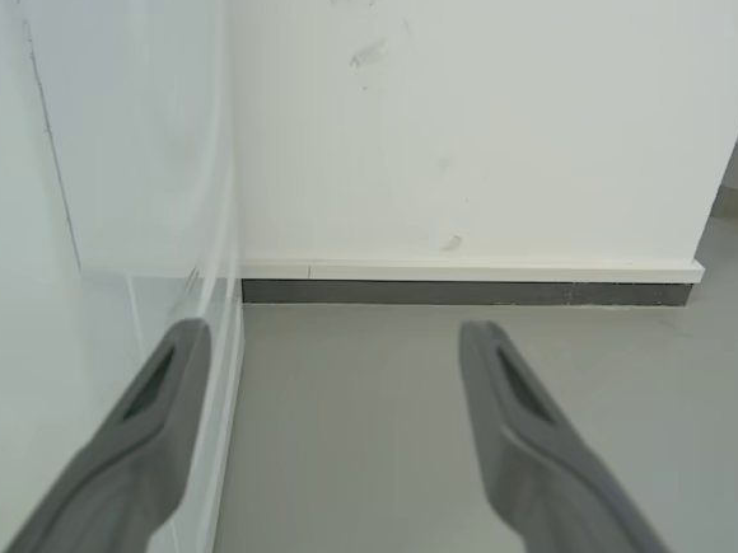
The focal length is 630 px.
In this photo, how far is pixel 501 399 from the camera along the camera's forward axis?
0.311ft

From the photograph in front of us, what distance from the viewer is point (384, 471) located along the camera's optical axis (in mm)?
708

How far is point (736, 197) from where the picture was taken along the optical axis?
1.312 meters

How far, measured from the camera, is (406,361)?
2.873 feet

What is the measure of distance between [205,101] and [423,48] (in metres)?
0.358

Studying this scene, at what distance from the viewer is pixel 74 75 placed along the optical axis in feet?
0.787

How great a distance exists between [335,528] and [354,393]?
206 mm

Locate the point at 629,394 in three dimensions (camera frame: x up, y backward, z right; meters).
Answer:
(-0.156, -0.848, 0.341)

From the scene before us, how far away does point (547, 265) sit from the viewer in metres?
0.963

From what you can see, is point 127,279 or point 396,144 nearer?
point 127,279

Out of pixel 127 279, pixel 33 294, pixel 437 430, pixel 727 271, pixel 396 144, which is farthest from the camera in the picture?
pixel 727 271

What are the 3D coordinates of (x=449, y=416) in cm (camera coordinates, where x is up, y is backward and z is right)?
(-17.4, -79.0, 10.0)

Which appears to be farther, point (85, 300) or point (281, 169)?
point (281, 169)

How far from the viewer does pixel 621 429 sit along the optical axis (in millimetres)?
791

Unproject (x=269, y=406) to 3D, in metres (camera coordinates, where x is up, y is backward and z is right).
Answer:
(-0.165, -0.791, -0.128)

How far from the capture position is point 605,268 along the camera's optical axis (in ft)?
3.176

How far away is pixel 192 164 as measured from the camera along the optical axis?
48.8 cm

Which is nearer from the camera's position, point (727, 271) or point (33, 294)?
point (33, 294)

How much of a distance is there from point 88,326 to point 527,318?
0.810 metres

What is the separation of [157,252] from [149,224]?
2.4 centimetres

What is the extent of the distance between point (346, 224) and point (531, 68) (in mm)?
320

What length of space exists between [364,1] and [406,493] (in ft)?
1.903

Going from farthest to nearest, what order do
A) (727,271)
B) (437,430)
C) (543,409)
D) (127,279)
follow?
(727,271) > (437,430) > (127,279) > (543,409)
